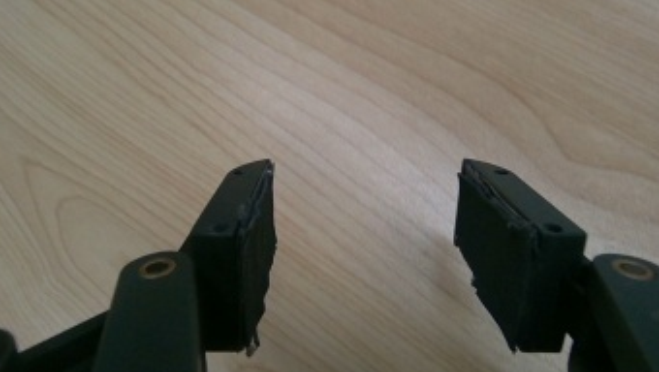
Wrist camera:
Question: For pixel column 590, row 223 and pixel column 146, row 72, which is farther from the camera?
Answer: Pixel column 146, row 72

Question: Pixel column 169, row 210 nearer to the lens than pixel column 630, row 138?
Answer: No

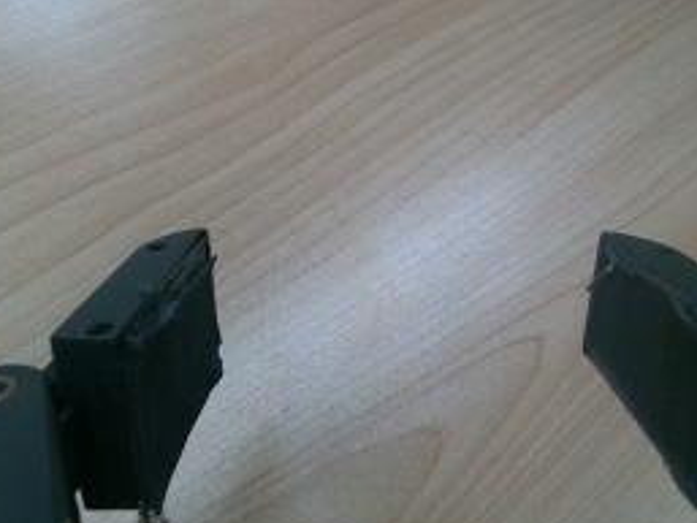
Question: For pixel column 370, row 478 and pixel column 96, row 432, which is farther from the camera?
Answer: Pixel column 370, row 478

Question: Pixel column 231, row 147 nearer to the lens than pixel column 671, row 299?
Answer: No

